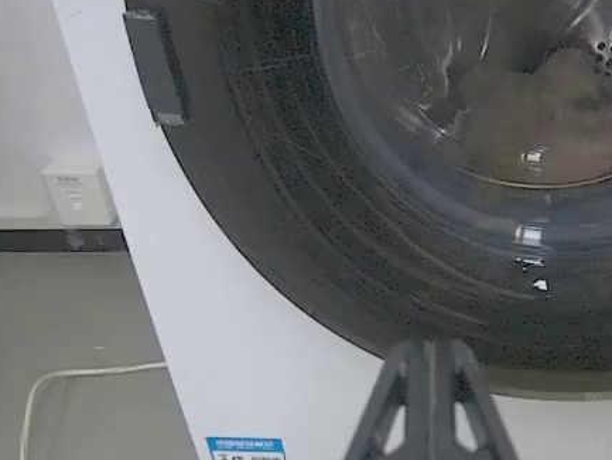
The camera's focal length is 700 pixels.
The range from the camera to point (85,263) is 1.222 m.
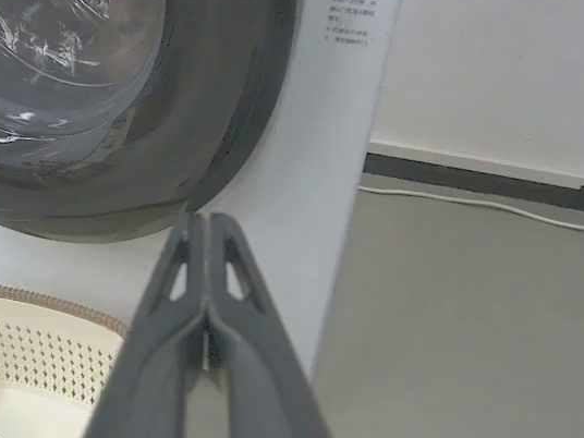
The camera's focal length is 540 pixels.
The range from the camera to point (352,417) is 0.662 m.
